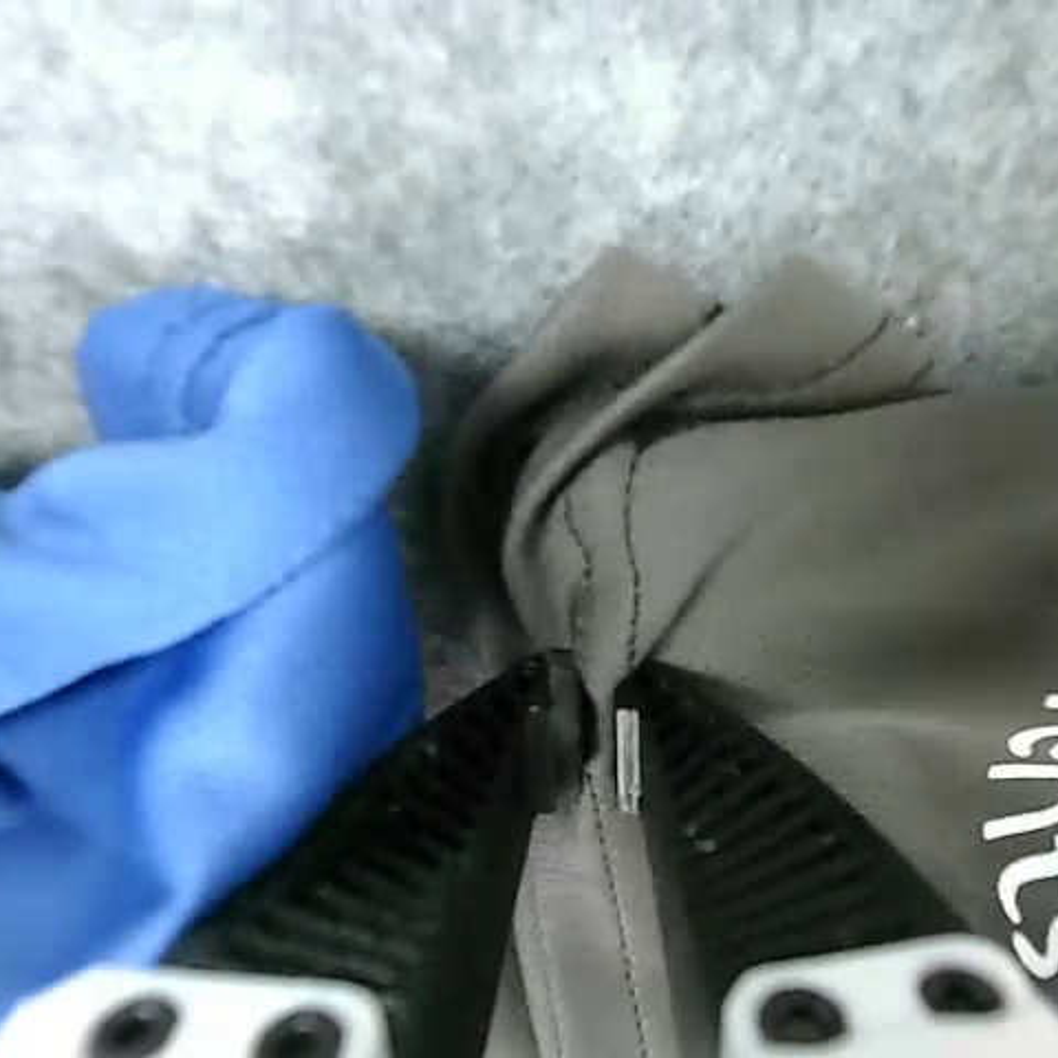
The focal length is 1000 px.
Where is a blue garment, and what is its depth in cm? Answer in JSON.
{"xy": [190, 530], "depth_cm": 8.0}
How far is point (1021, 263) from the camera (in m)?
0.10
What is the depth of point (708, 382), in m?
0.10
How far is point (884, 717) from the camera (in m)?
0.12
